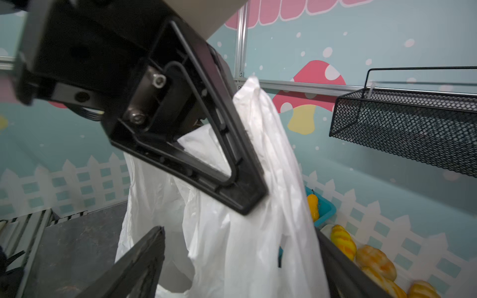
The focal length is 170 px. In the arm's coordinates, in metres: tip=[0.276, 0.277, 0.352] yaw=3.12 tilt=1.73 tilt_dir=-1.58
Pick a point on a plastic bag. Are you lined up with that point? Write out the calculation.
Plastic bag: pixel (231, 243)
Spot straight below the gripper: (232, 237)
Gap right in the picture ≈ -0.002 m
Gap up in the picture ≈ -0.016 m
Picture right, in the arm's axes = (cos(yaw), sin(yaw)) = (cos(3.12), sin(3.12)) = (-1.000, 0.022)
Picture up, in the arm's axes = (-sin(yaw), cos(yaw)) = (-0.022, -1.000)
Move = gap right * picture right + gap up * picture up = -0.002 * (-1.000, 0.022) + (-0.016) * (-0.022, -1.000) = (0.002, 0.016) m
Goal = tip + move = (0.276, 0.277) + (0.002, 0.016) = (0.278, 0.293) m
Distance to move = sqrt(0.002^2 + 0.016^2) = 0.016 m
Lined up (within 0.02 m)? 0.016 < 0.02, so yes
